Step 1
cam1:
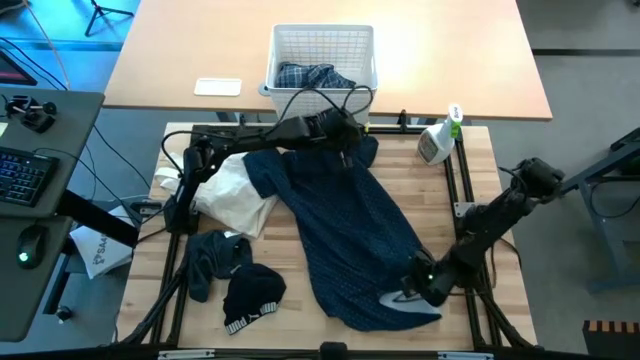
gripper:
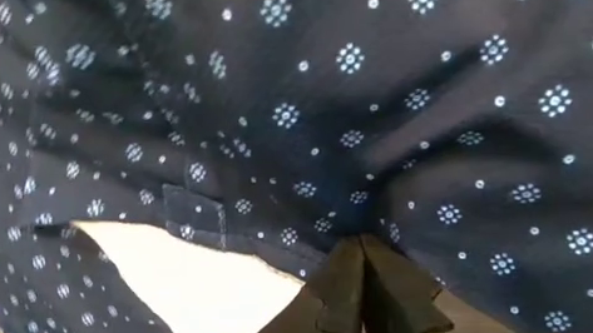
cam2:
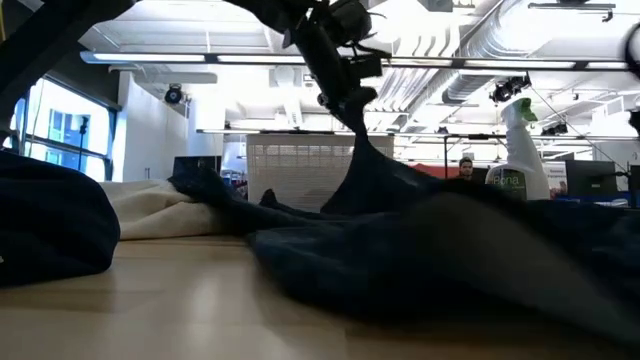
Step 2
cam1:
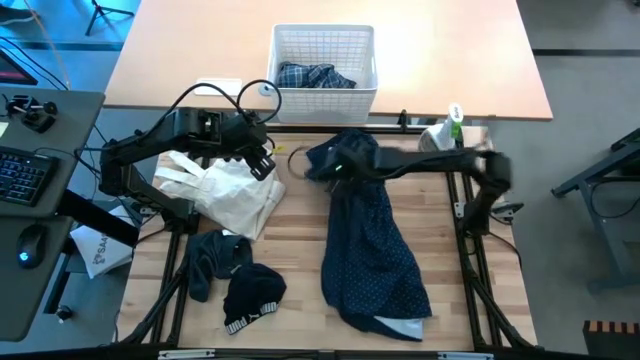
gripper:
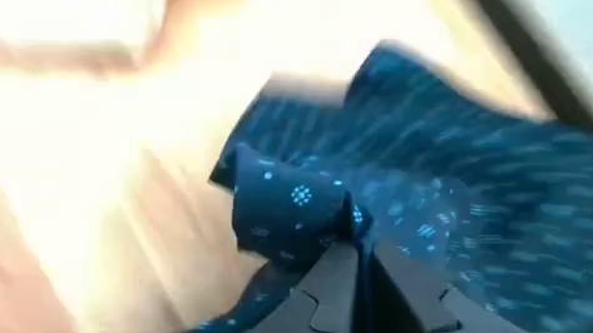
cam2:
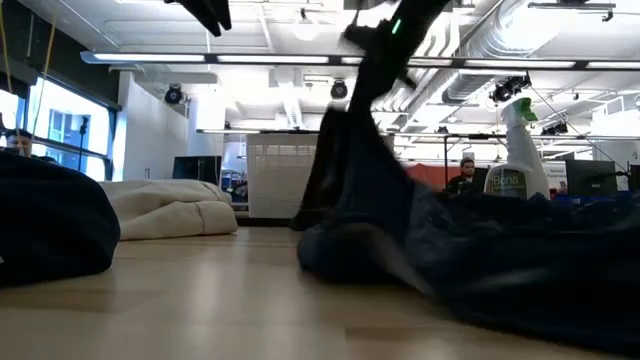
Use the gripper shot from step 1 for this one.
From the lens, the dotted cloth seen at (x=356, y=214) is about 11.2 cm away.
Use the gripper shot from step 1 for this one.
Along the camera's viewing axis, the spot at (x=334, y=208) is 11.4 cm out.
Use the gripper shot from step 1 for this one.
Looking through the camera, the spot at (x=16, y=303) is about 18.5 cm away.
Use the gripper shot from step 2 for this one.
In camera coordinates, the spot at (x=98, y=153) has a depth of 22.8 cm.
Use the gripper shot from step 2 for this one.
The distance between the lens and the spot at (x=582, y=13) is 26.4 cm.
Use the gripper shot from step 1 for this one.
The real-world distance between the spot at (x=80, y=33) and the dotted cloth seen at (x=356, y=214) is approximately 9.6 cm.
